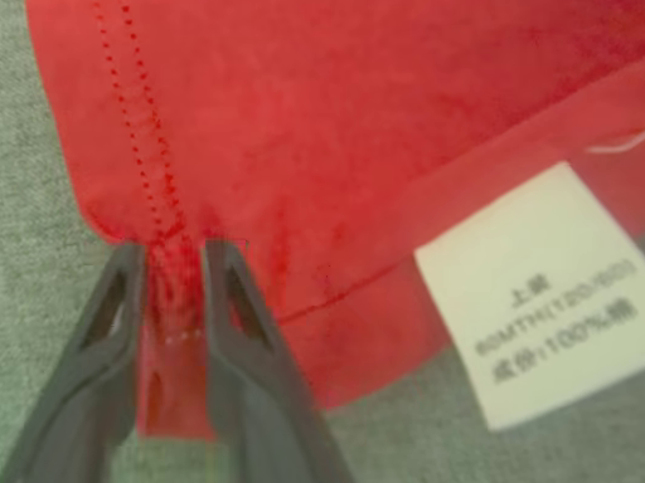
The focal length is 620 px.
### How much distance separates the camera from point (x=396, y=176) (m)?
That's 0.124m.

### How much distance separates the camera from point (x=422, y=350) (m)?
That's 0.115m.

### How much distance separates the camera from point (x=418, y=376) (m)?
That's 0.118m.

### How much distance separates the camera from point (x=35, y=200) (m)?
That's 0.111m.

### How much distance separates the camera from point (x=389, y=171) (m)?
That's 0.124m.

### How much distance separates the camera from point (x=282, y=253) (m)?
That's 0.117m.

